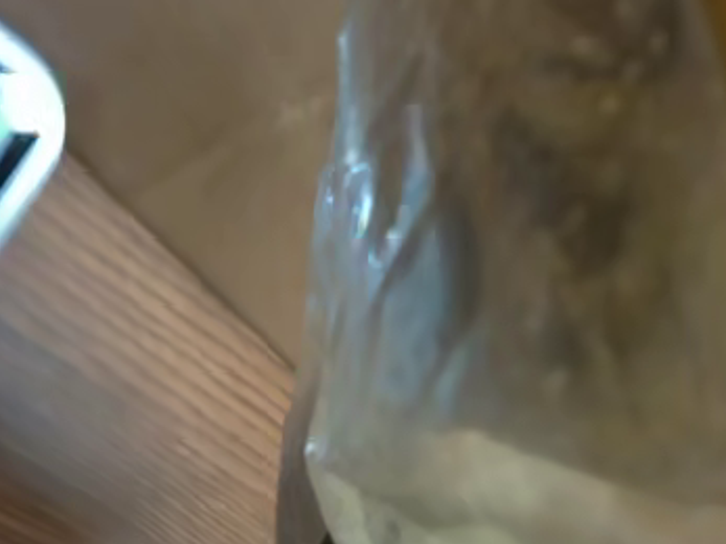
Query: distance from camera to the point at <1, 76>? Use millimetres. A rough figure will do.
Result: 204
Query: How far back from the lens is the point at <222, 308>? Use millimetres. A rough figure will do.
Result: 352
Query: Work out how far the point at <222, 308> is from the point at <1, 76>. Use millimetres. A rough figure will do.
Result: 171
Query: Estimate depth: the point at <191, 530>. Use millimetres. A rough figure will do.
Result: 307
Query: In this picture, how far from the camera is the point at <241, 421>? Use millimetres. A rough figure will do.
Result: 342
